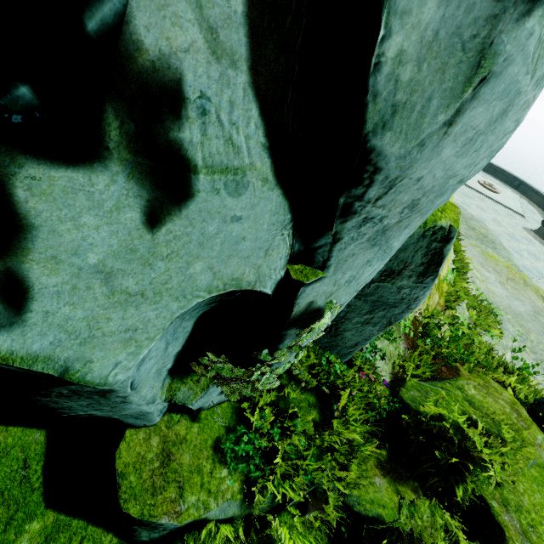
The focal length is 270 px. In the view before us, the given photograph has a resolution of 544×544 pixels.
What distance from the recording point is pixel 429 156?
1692 millimetres

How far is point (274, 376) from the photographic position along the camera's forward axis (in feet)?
12.5

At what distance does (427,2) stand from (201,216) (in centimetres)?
142

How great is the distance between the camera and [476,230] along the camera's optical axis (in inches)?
537

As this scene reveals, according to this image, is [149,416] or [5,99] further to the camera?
[149,416]

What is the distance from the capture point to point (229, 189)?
5.01 feet

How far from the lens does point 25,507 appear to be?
3.07 metres

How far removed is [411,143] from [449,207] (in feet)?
7.37

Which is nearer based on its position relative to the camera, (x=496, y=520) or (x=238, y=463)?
(x=238, y=463)

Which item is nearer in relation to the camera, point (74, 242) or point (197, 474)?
point (74, 242)

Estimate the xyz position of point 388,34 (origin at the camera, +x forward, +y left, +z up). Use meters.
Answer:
(1.21, -0.52, 1.05)

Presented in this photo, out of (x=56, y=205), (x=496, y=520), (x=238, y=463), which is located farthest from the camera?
(x=496, y=520)

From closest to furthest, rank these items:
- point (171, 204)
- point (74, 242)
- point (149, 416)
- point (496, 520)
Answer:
point (74, 242)
point (171, 204)
point (149, 416)
point (496, 520)

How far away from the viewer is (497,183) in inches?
973

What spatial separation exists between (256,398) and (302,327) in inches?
62.1

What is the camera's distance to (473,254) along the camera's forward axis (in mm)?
11422

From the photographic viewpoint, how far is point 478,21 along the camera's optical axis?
1297 mm

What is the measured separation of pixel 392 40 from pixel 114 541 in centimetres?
506

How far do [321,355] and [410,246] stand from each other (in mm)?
2290

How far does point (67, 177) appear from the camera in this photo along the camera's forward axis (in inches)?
43.7

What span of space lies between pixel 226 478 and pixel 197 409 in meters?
0.81

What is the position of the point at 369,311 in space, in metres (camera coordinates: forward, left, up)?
(3.94, -1.41, -0.57)

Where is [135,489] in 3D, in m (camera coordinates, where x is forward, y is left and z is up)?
(2.83, 1.42, -2.26)
